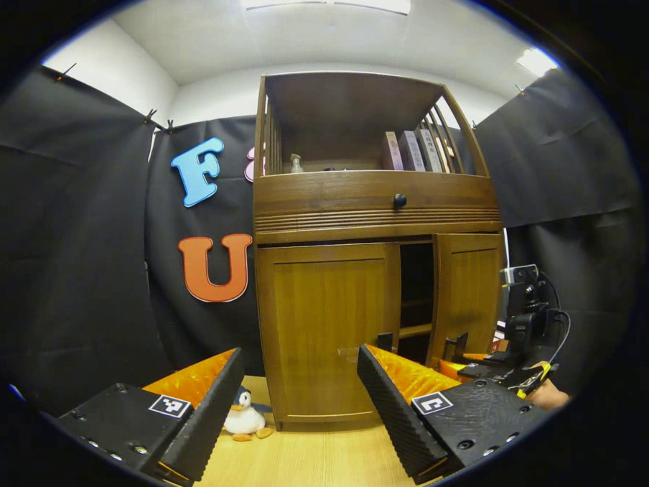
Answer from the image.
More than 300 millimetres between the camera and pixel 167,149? yes
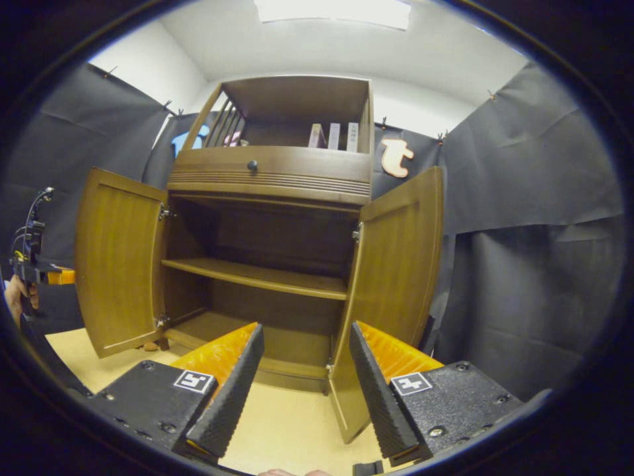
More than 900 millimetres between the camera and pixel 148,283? no
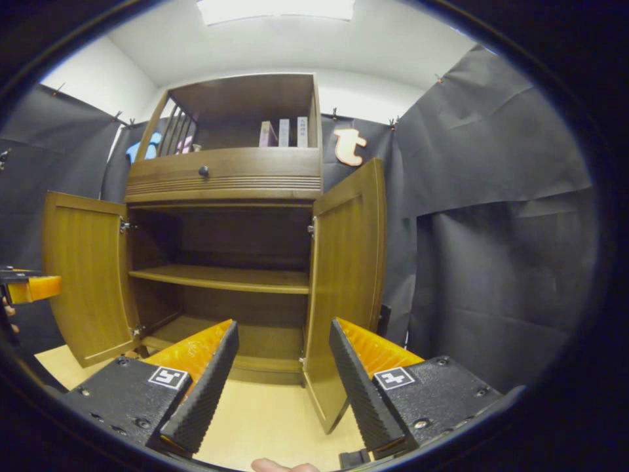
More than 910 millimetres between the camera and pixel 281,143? no
